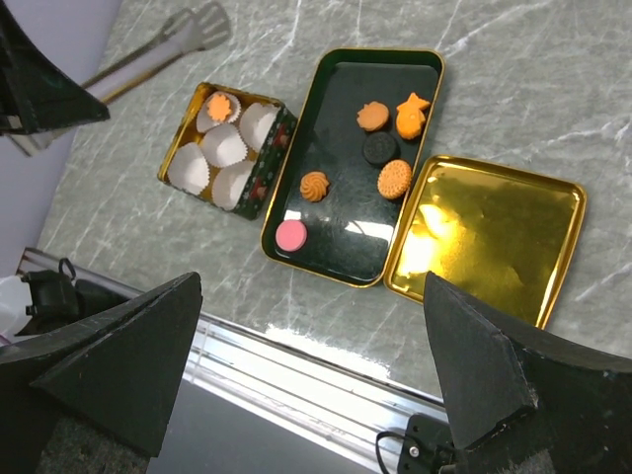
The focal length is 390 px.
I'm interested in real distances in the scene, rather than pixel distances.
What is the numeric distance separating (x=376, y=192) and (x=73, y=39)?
72.9 cm

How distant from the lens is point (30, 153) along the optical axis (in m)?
0.333

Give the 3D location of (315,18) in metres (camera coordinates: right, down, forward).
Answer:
(-0.013, -0.339, 0.605)

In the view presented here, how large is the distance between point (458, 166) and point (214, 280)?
0.375 metres

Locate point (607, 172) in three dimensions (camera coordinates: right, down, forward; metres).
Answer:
(0.299, -0.065, 0.403)

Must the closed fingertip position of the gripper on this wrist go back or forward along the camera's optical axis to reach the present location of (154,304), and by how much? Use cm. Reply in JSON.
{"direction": "back", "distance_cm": 3.9}

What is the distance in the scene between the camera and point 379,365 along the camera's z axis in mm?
455

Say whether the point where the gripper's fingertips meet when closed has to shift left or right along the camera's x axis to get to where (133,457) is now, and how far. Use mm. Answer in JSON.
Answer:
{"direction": "left", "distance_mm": 43}

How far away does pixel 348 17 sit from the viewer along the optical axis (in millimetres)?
580

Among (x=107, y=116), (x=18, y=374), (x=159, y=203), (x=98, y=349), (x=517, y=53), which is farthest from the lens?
(x=159, y=203)

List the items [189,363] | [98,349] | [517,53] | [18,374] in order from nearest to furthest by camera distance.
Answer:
[18,374]
[98,349]
[517,53]
[189,363]

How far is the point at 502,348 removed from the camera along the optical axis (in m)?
0.082

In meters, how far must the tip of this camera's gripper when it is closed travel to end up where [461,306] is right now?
0.060

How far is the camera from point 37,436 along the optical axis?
6.7 cm

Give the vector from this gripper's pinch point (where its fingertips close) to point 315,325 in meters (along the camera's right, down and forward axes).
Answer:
(-0.005, 0.098, 0.349)

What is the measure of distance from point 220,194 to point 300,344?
0.818ft

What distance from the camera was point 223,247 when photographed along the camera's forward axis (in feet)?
1.915

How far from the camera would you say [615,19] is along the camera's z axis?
0.431m

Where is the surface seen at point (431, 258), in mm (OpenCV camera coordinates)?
(126, 28, 454)

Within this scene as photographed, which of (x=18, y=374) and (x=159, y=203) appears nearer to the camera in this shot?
(x=18, y=374)

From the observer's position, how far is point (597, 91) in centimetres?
42.3

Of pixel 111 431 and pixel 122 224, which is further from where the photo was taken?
pixel 122 224

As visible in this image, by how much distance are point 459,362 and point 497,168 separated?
386 millimetres

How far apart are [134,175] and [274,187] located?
0.301m

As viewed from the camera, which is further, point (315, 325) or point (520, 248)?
point (315, 325)

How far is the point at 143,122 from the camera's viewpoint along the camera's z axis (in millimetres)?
720

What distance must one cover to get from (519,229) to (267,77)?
439 mm
